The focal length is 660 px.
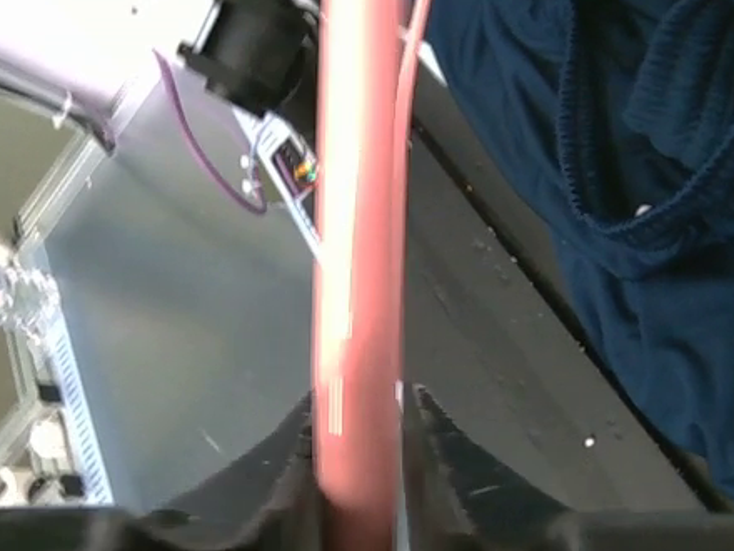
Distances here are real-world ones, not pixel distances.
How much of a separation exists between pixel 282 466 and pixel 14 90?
31.38 inches

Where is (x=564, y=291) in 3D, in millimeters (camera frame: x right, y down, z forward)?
(129, 10, 424)

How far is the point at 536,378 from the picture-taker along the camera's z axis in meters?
0.41

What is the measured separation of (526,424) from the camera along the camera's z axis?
1.347ft

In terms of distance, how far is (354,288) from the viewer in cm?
8.9

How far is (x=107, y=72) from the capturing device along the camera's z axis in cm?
81.0

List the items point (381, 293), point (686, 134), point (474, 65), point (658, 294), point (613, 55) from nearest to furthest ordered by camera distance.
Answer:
point (381, 293) → point (686, 134) → point (658, 294) → point (613, 55) → point (474, 65)

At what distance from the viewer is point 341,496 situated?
0.288ft

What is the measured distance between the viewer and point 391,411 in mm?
90

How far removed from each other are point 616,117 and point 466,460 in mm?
336

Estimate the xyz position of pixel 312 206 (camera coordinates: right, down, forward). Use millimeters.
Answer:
(-47, -60, 575)

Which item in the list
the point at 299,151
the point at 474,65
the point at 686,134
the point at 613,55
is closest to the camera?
the point at 686,134

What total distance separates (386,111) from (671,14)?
9.31 inches

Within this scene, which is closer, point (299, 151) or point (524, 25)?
point (524, 25)

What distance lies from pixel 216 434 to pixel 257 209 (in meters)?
0.21

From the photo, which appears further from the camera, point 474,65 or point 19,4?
point 19,4

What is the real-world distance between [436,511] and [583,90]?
348 mm

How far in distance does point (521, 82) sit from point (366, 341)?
37.4 centimetres

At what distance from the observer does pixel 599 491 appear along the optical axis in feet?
1.23

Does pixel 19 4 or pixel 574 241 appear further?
pixel 19 4

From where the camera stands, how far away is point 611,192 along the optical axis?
366mm

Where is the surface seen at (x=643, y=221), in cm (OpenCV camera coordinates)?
(12.9, -2.5, 30.5)

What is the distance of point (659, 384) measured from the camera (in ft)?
1.18
